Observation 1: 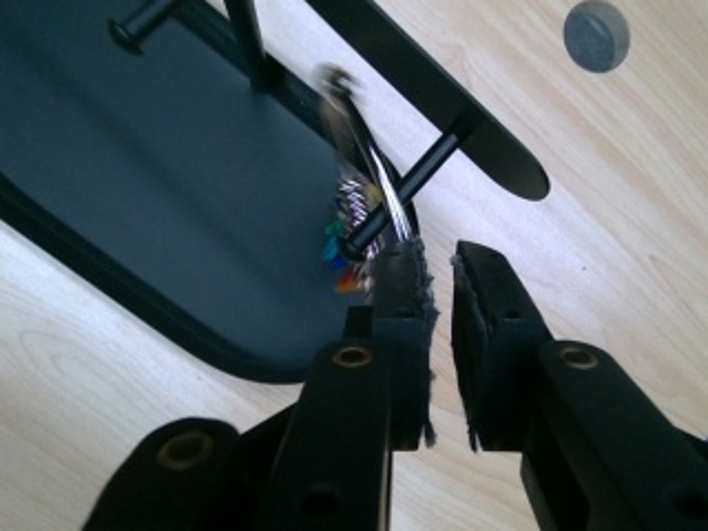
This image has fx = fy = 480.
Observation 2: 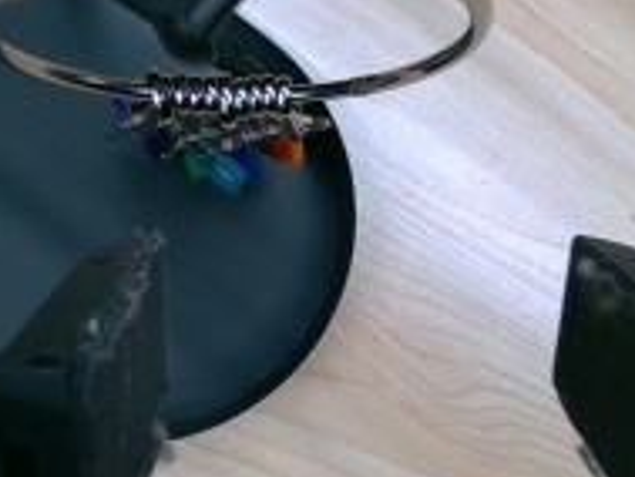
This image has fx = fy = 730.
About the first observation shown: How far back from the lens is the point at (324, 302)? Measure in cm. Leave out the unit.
29.9

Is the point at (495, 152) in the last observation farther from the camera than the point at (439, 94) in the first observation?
yes

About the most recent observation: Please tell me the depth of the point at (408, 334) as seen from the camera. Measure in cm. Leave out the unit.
28.3

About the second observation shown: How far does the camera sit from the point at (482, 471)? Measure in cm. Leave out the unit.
28.2

